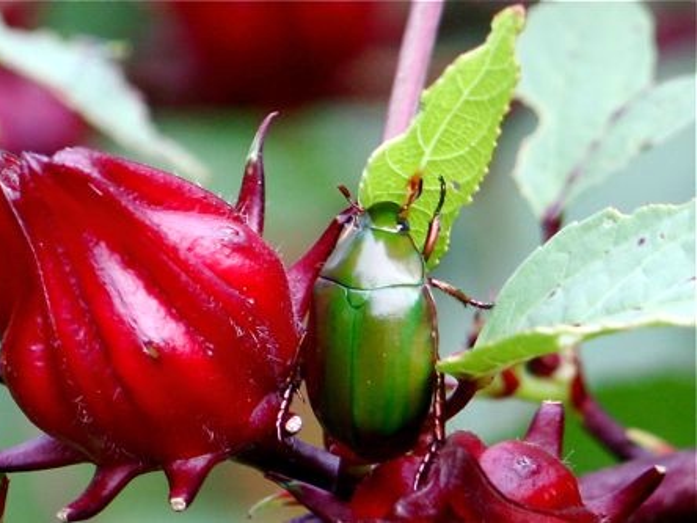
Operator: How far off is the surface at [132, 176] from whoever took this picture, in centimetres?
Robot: ~25.2 cm
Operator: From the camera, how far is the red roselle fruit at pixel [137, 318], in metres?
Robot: ~0.248 m
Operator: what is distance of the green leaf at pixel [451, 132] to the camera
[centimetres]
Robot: ~26.6 cm
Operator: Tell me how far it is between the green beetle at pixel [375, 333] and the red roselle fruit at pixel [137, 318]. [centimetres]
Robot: ~2.8 cm
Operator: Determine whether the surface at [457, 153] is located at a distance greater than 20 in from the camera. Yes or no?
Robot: no
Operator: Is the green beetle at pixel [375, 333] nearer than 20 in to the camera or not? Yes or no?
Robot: yes
